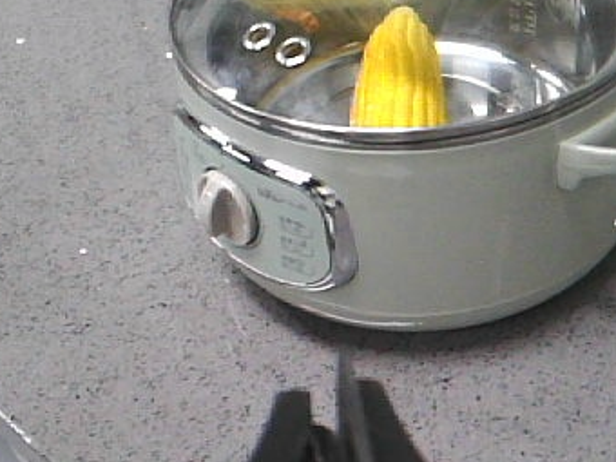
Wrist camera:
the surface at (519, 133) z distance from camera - 359 millimeters
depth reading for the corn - 467 millimeters
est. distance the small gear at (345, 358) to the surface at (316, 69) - no small gear visible
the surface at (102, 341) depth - 480 millimeters
